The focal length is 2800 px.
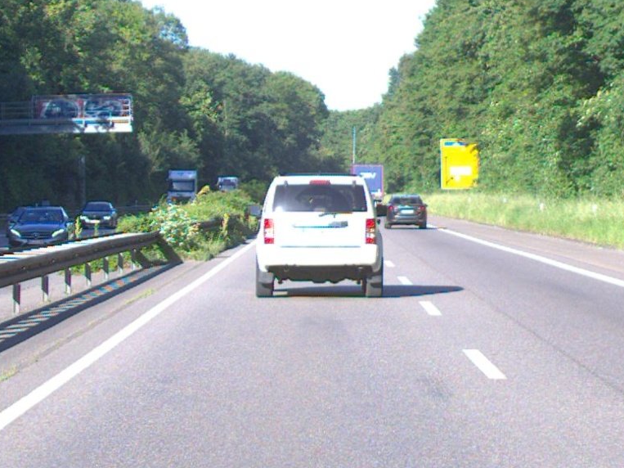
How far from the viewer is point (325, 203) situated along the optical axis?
39.0 m

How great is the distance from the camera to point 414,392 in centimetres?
2144

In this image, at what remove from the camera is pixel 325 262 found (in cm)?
3862

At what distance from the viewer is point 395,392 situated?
2140cm

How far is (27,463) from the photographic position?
15732 millimetres

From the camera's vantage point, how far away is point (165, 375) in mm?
23285

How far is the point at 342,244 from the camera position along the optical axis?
38.7m

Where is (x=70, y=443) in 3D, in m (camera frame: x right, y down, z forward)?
(-1.47, 1.26, 17.04)

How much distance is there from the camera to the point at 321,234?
1518 inches

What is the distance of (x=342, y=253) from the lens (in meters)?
38.4
